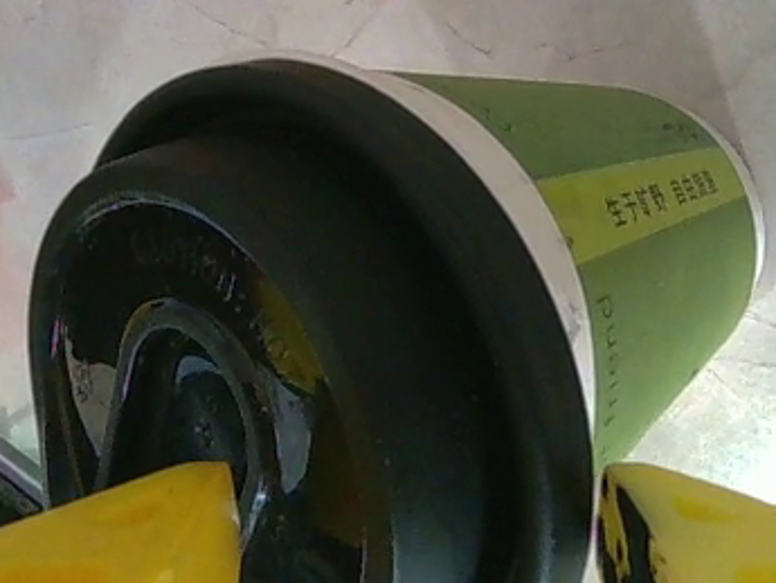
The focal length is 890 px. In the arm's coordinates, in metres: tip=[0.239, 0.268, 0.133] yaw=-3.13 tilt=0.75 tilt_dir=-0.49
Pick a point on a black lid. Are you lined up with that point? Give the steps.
Black lid: pixel (370, 286)
Spot straight below the gripper: (415, 509)
Gap right in the picture: about -0.002 m
Gap up in the picture: about 0.024 m
Picture right, in the arm's axes = (cos(yaw), sin(yaw)) = (cos(-3.13), sin(-3.13)) = (-1.000, -0.012)
Picture up, in the arm's axes = (-sin(yaw), cos(yaw)) = (0.012, -1.000)
Move = gap right * picture right + gap up * picture up = -0.002 * (-1.000, -0.012) + 0.024 * (0.012, -1.000) = (0.002, -0.024) m
Target = tip + move = (0.239, 0.268) + (0.002, -0.024) = (0.241, 0.244) m
Length of the move = sqrt(0.002^2 + (-0.024)^2) = 0.024 m
Lined up (within 0.02 m)? 0.024 >= 0.02, so no
